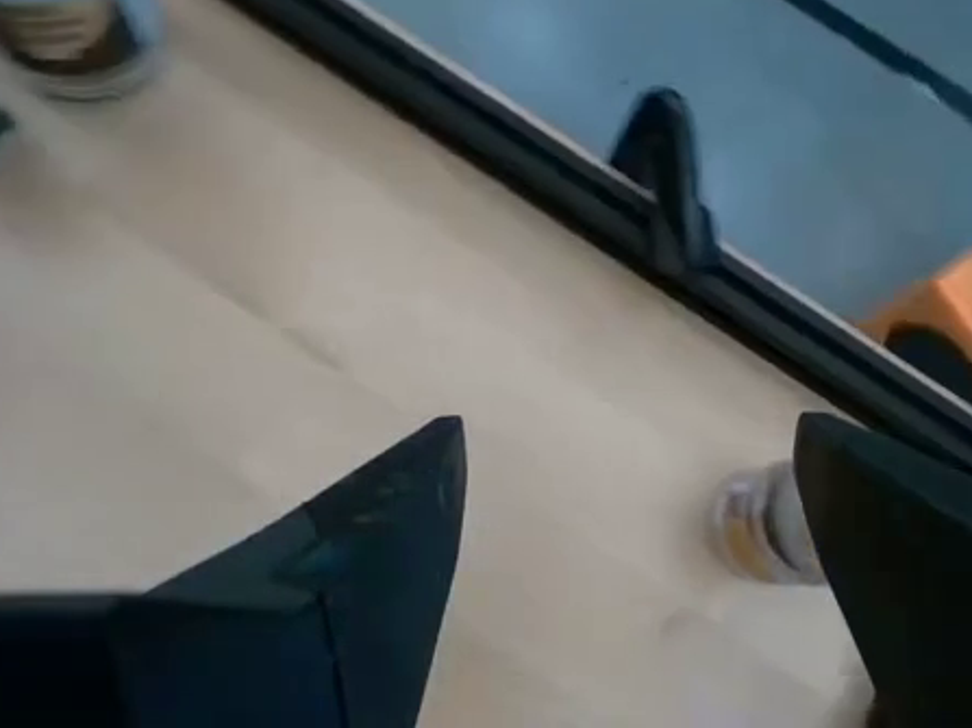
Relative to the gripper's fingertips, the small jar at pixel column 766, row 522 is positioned 59 millimeters right, 86 millimeters down and 104 millimeters forward.
